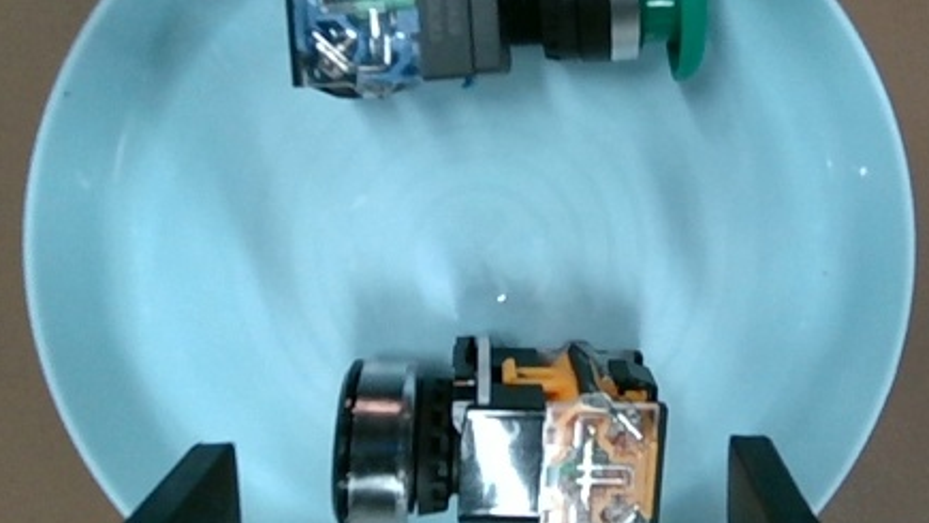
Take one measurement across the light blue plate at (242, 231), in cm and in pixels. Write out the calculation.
Physical span ~ 18.3 cm
Edges: (26, 230), (912, 230)
Apparent span = 912 - 26 = 886 px
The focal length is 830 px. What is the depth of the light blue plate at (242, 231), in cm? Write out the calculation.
Distance from the camera = focal length * physical span / apparent span = 830 * 18.3 / 886 = 17.1 cm
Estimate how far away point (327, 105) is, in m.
0.18
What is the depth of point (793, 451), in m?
0.19
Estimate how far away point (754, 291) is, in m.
0.19
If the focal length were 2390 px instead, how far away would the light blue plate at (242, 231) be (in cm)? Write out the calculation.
Distance from the camera = focal length * physical span / apparent span = 2390 * 18.3 / 886 = 49.4 cm
